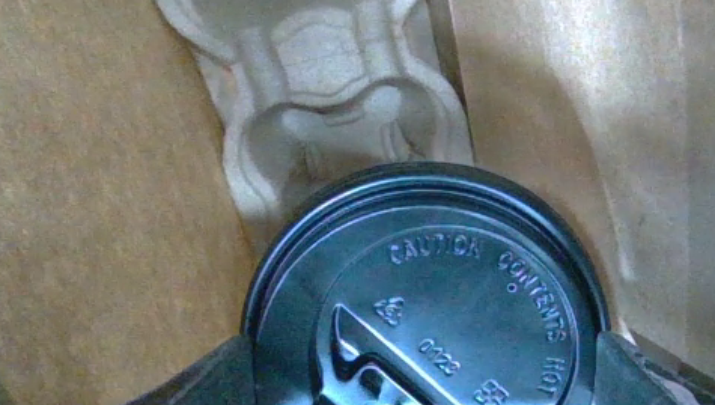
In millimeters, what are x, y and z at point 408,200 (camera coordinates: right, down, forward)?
(11, 0, 140)

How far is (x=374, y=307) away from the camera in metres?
0.14

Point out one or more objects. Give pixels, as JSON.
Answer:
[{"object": "pulp carrier", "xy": [316, 48]}]

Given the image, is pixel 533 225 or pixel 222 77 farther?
pixel 222 77

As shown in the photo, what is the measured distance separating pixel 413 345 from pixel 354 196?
0.04m

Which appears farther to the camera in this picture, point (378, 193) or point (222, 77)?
point (222, 77)

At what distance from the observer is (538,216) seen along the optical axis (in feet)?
0.45

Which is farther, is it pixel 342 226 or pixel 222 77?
pixel 222 77

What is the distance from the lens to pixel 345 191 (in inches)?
5.57

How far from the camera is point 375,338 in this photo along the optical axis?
0.463 ft

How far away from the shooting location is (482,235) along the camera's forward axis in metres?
0.14

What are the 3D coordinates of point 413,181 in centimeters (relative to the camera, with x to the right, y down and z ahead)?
(1.2, -0.4, 14.1)

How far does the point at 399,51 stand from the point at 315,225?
7.8 centimetres

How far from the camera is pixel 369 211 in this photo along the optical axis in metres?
0.14

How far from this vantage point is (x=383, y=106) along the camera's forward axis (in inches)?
8.05

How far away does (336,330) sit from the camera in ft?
0.47

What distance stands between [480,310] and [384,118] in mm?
85
